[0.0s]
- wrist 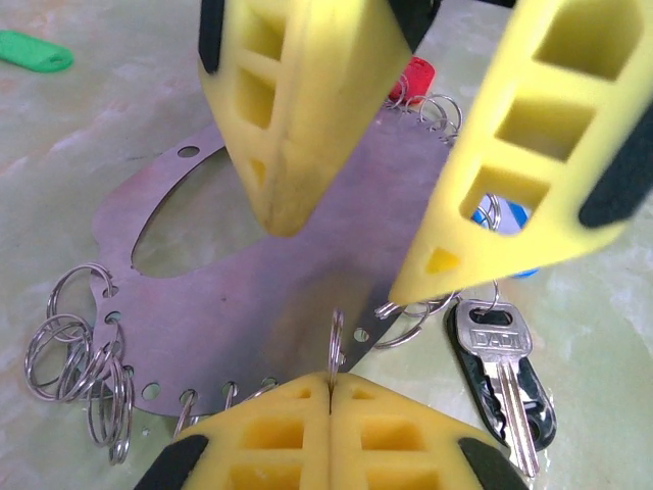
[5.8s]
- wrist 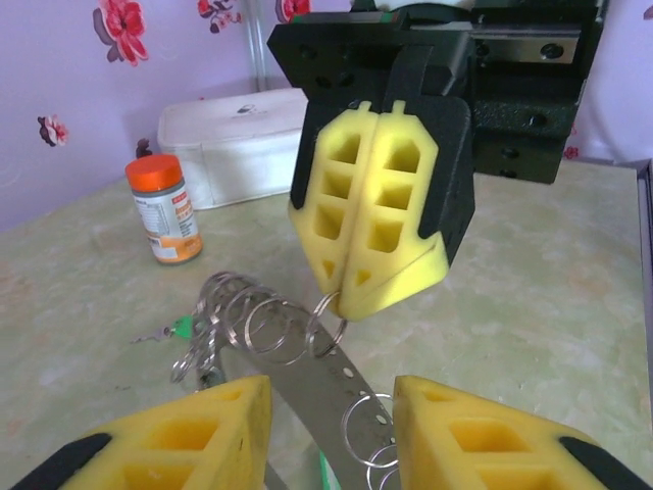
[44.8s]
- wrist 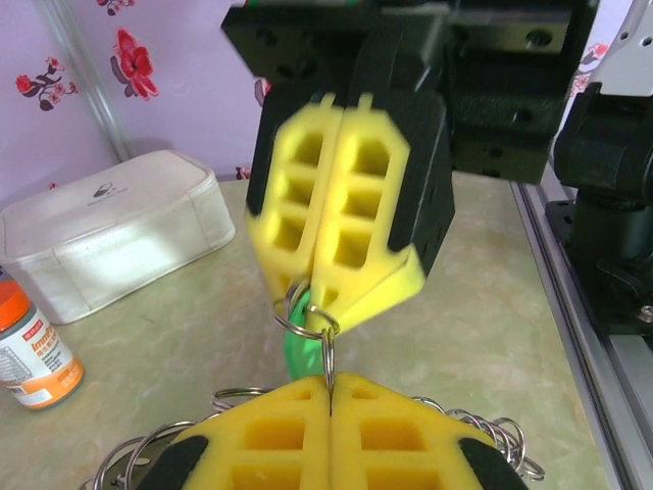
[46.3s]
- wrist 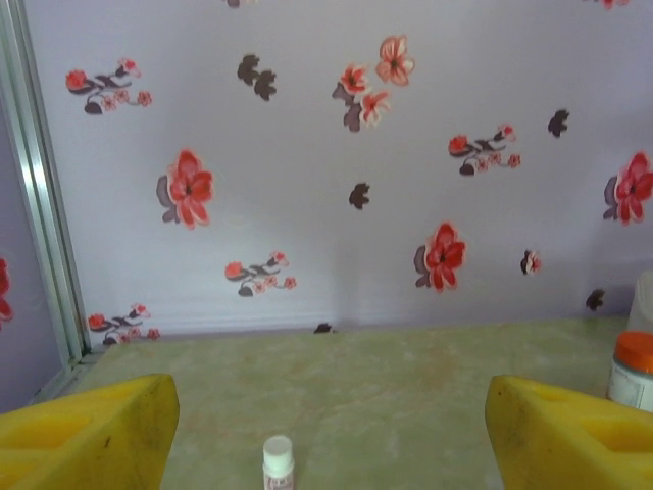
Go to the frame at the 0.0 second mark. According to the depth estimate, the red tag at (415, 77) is 20.5 cm from the camera.
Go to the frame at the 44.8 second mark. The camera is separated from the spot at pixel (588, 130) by 30.3 cm.
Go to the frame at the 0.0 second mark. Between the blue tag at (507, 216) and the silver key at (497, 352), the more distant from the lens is the blue tag.
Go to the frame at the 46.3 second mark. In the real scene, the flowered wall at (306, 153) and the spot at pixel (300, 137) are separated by 2.6 cm, point to point.
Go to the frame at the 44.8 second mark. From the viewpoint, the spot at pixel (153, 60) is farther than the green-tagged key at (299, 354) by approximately 58.8 cm.
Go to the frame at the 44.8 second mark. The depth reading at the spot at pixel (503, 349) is 31.5 cm.
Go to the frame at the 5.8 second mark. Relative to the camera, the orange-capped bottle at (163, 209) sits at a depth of 39.7 cm.
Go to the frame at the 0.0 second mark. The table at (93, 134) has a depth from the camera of 17.6 cm.
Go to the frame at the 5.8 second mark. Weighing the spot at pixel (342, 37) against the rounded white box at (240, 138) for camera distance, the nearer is the spot at pixel (342, 37).
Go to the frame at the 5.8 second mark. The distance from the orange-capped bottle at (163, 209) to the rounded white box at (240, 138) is 16.2 cm.
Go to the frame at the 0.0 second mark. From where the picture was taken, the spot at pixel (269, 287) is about 13.4 cm away.
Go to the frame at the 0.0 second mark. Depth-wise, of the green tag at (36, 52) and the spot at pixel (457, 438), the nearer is the spot at pixel (457, 438).
